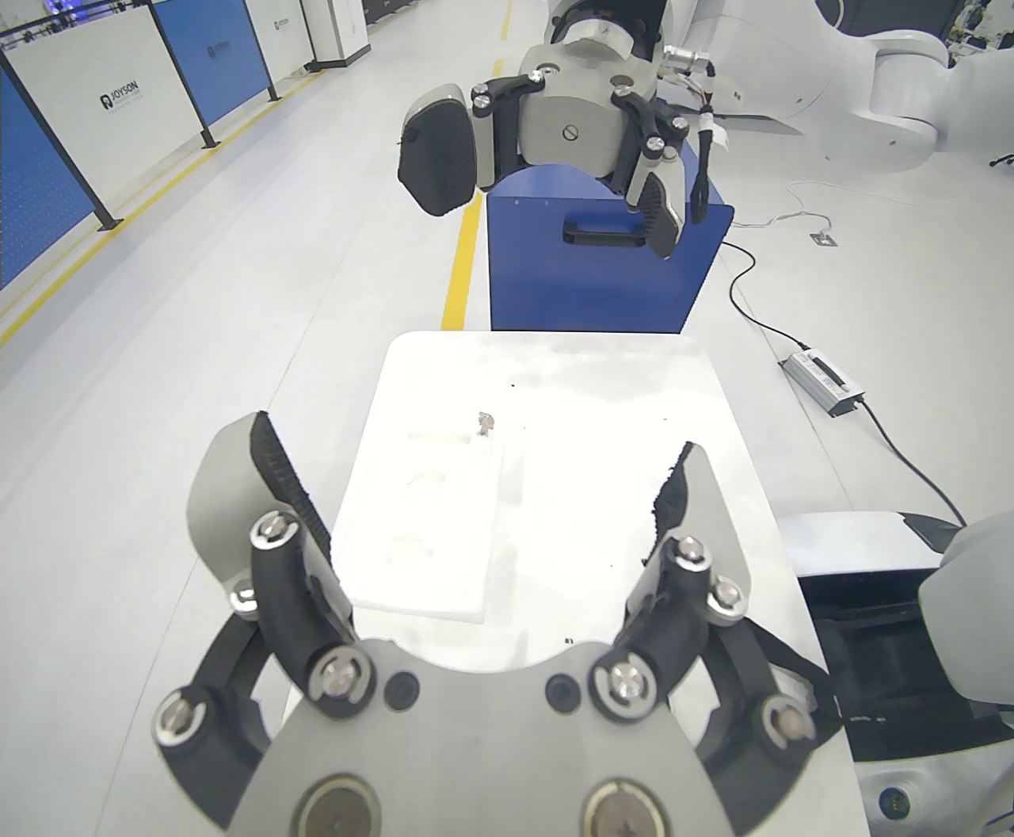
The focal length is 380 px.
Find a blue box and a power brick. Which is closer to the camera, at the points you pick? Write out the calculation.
Blue box: pixel (601, 262), depth: about 68.8 cm
Power brick: pixel (822, 380), depth: about 133.1 cm
Depths: 68.8 < 133.1
Closer to the camera: blue box
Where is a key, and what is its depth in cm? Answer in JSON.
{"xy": [483, 420], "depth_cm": 57.0}
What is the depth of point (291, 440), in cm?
134.7
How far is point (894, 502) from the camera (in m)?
1.112
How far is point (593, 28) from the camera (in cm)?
18.5
